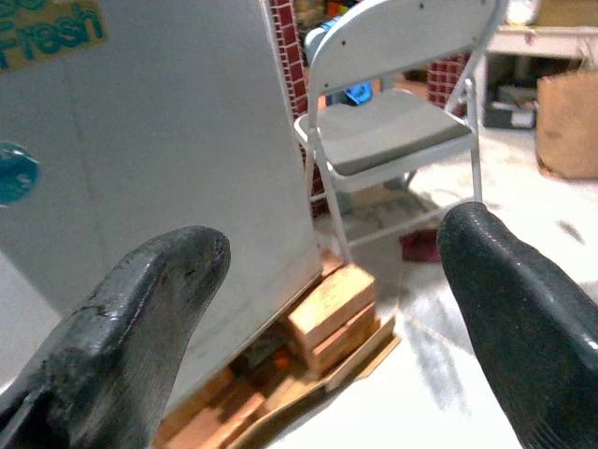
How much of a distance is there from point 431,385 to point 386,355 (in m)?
0.117

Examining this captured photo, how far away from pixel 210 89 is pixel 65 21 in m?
0.182

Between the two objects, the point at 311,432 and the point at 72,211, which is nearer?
the point at 72,211

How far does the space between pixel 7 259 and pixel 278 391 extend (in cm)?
64.4

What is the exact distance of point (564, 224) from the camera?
1.118 meters

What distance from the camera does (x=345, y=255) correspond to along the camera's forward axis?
3.117ft

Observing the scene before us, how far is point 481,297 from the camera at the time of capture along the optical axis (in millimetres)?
81

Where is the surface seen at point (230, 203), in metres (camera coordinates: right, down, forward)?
(-0.110, -0.028, 0.606)

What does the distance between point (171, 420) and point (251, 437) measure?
0.552 feet

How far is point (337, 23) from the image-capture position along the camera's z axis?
24.96 inches

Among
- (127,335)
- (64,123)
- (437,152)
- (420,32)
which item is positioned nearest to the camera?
(127,335)

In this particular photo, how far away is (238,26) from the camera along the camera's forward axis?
0.522 metres

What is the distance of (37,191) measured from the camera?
414 millimetres

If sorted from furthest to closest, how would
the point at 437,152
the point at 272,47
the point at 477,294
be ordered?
the point at 437,152, the point at 272,47, the point at 477,294

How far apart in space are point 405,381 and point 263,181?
22.17 inches

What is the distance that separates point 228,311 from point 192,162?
0.292 metres

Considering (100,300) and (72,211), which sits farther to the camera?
(72,211)

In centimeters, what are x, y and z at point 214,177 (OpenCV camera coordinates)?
(-12.7, -6.6, 57.0)

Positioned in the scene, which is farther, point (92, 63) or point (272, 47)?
point (272, 47)

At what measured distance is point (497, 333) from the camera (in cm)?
7.7

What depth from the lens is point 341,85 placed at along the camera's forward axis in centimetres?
76.2

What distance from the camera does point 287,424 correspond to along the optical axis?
32.46 inches

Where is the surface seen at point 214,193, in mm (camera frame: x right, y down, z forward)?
(-129, -42, 579)
